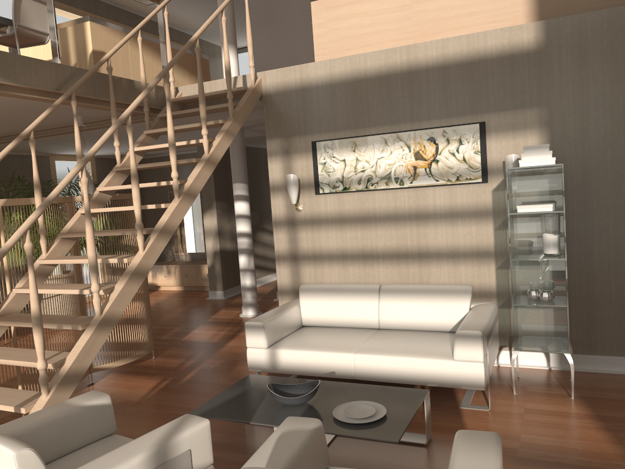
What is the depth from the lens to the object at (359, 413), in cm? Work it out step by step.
Opposite edges: (332, 412), (386, 411)
Real size across the view ≈ 29.6 cm
Size in the image = √((386 - 332)² + (412 - 411)²) = 54 px
Focal length ≈ 540 px
Distance = focal length × real size / size in the image = 540 × 29.6 / 54 = 296.0 cm
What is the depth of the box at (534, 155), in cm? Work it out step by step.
Opposite edges: (521, 157), (552, 155)
Real size across the view ≈ 21.9 cm
Size in the image = √((552 - 521)² + (157 - 155)²) = 31 px
Distance = focal length × real size / size in the image = 540 × 21.9 / 31 = 381.5 cm
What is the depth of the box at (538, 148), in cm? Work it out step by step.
Opposite edges: (523, 151), (549, 148)
Real size across the view ≈ 18.2 cm
Size in the image = √((549 - 523)² + (151 - 148)²) = 26 px
Distance = focal length × real size / size in the image = 540 × 18.2 / 26 = 378.0 cm
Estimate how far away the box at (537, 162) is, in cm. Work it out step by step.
Opposite edges: (518, 163), (555, 160)
Real size across the view ≈ 25.8 cm
Size in the image = √((555 - 518)² + (163 - 160)²) = 37 px
Distance = focal length × real size / size in the image = 540 × 25.8 / 37 = 376.5 cm
